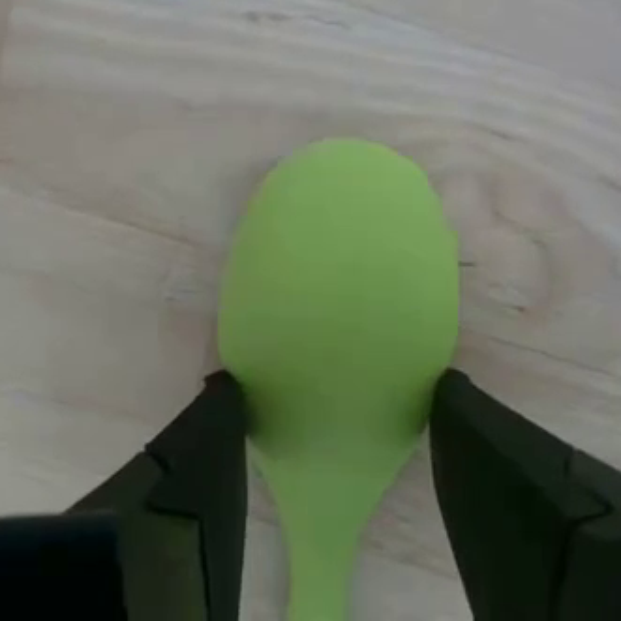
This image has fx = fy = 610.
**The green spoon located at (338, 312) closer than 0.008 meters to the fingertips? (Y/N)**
N

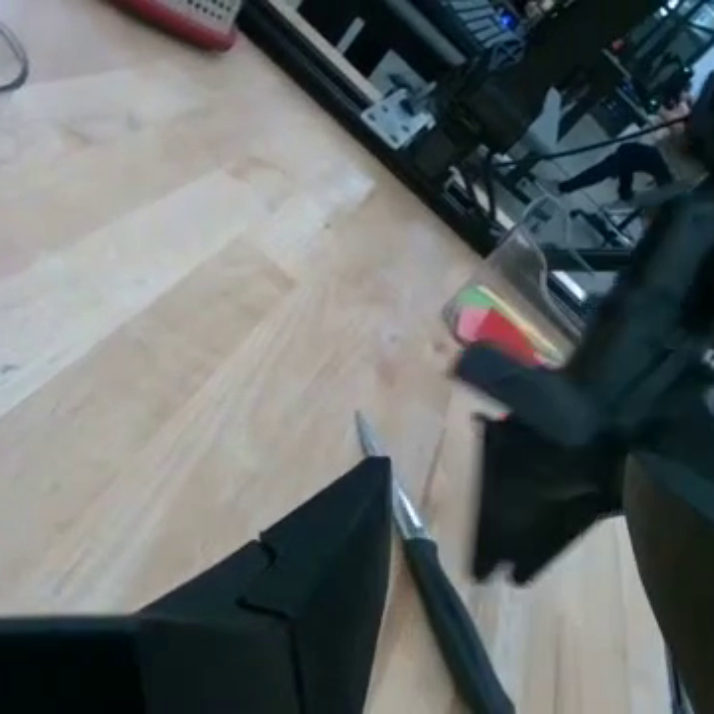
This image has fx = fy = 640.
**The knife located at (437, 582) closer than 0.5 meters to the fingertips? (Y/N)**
Y

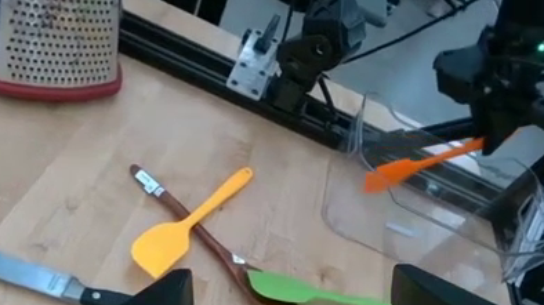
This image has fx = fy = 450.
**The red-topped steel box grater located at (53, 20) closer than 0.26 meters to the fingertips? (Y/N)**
N

